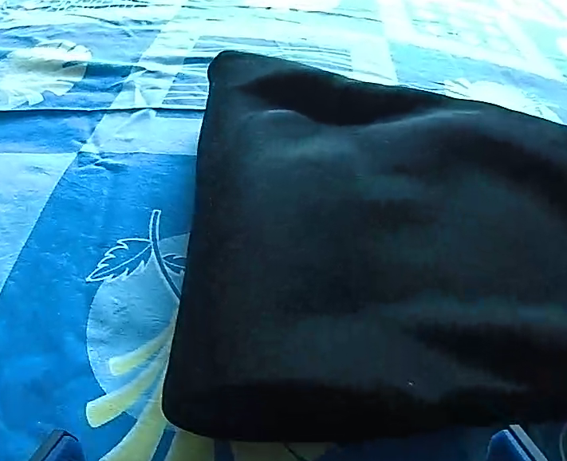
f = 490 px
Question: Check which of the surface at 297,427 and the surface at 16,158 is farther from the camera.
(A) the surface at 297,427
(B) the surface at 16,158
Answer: B

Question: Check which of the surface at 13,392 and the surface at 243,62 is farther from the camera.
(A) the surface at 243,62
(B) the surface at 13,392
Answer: A

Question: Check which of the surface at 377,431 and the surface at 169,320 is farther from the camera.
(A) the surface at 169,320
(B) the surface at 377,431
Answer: A

